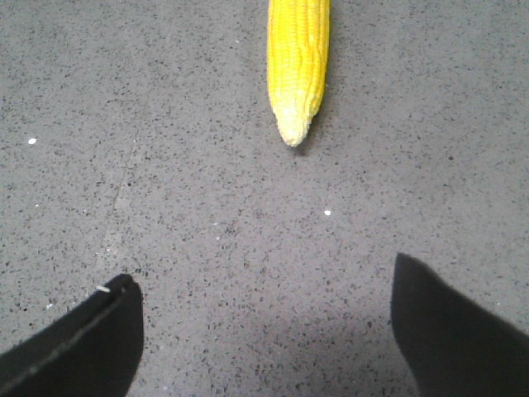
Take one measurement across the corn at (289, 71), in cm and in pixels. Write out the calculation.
True size: about 4.3 cm
Endpoints: (267, 71), (325, 73)
Size in pixels = sqrt((325 - 267)^2 + (73 - 71)^2) = 58 px
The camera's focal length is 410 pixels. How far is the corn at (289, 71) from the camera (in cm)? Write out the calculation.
Distance = focal length * true size / size in pixels = 410 * 4.3 / 58 = 30.4 cm
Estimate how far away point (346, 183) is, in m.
0.290
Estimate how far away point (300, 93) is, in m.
0.287
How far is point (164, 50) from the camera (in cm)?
36.2
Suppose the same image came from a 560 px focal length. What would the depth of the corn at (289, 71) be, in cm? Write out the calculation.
Distance = focal length * true size / size in pixels = 560 * 4.3 / 58 = 41.5 cm
